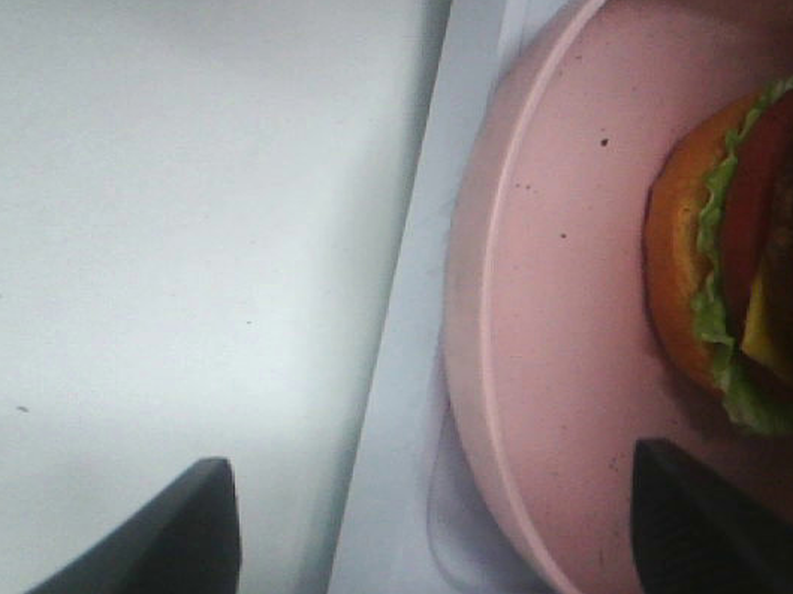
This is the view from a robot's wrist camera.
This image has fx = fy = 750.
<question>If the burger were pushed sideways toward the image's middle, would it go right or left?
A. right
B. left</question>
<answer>B</answer>
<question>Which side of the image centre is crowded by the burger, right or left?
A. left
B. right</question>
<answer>B</answer>
